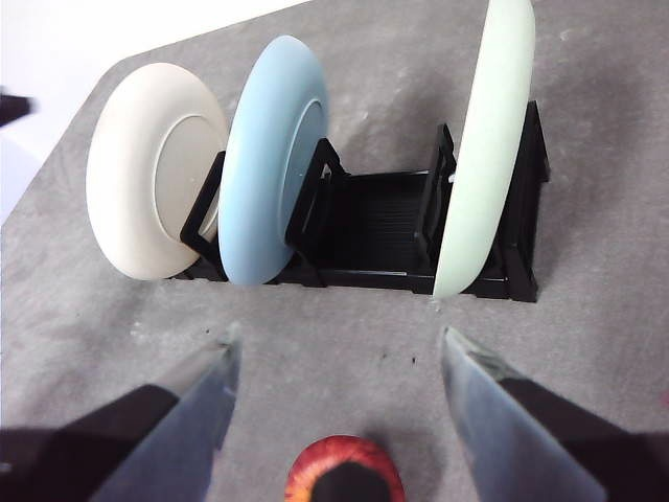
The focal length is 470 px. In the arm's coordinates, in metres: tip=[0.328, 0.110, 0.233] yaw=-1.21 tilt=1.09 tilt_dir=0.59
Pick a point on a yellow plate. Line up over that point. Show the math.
Yellow plate: at (153, 199)
Spot straight below the gripper: (483, 495)
Error right in the image ≈ -0.219 m
Error up in the image ≈ 0.222 m
Image right, in the arm's axes = (cos(yaw), sin(yaw)) = (cos(-1.21), sin(-1.21)) = (0.353, -0.936)
Image up, in the arm's axes = (-sin(yaw), cos(yaw)) = (0.936, 0.353)
Move = error right × image right + error up × image up = -0.219 × (0.353, -0.936) + 0.222 × (0.936, 0.353) = (0.130, 0.283) m
Goal = tip + move = (0.328, 0.110) + (0.130, 0.283) = (0.458, 0.393) m
Length of the move = √(0.130² + 0.283²) = 0.311 m
Lined up before the move (within 0.02 m)? 0.311 ≥ 0.02, so no
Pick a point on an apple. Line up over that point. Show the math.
Apple: at (344, 470)
Spot straight below the gripper: (483, 495)
Error right in the image ≈ -0.068 m
Error up in the image ≈ 0.007 m
Image right, in the arm's axes = (cos(yaw), sin(yaw)) = (cos(-1.21), sin(-1.21)) = (0.353, -0.936)
Image up, in the arm's axes = (-sin(yaw), cos(yaw)) = (0.936, 0.353)
Move = error right × image right + error up × image up = -0.068 × (0.353, -0.936) + 0.007 × (0.936, 0.353) = (-0.017, 0.066) m
Goal = tip + move = (0.328, 0.110) + (-0.017, 0.066) = (0.311, 0.176) m
Length of the move = √((-0.017)² + 0.066²) = 0.068 m
Lined up before the move (within 0.02 m)? 0.068 ≥ 0.02, so no
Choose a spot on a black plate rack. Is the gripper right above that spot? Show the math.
Black plate rack: at (377, 225)
Spot straight below the gripper: (483, 495)
Error right in the image ≈ -0.052 m
Error up in the image ≈ 0.223 m
Image right, in the arm's axes = (cos(yaw), sin(yaw)) = (cos(-1.21), sin(-1.21)) = (0.353, -0.936)
Image up, in the arm's axes = (-sin(yaw), cos(yaw)) = (0.936, 0.353)
Move = error right × image right + error up × image up = -0.052 × (0.353, -0.936) + 0.223 × (0.936, 0.353) = (0.190, 0.127) m
Goal = tip + move = (0.328, 0.110) + (0.190, 0.127) = (0.518, 0.237) m
Length of the move = √(0.190² + 0.127²) = 0.229 m
Lined up (within 0.02 m)? 0.229 ≥ 0.02, so no
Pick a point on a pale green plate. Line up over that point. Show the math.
Pale green plate: at (487, 135)
Spot straight below the gripper: (483, 495)
Error right in the image ≈ 0.054 m
Error up in the image ≈ 0.110 m
Image right, in the arm's axes = (cos(yaw), sin(yaw)) = (cos(-1.21), sin(-1.21)) = (0.353, -0.936)
Image up, in the arm's axes = (-sin(yaw), cos(yaw)) = (0.936, 0.353)
Move = error right × image right + error up × image up = 0.054 × (0.353, -0.936) + 0.110 × (0.936, 0.353) = (0.122, -0.012) m
Goal = tip + move = (0.328, 0.110) + (0.122, -0.012) = (0.450, 0.098) m
Length of the move = √(0.122² + (-0.012)²) = 0.123 m
Lined up before the move (within 0.02 m)? 0.123 ≥ 0.02, so no
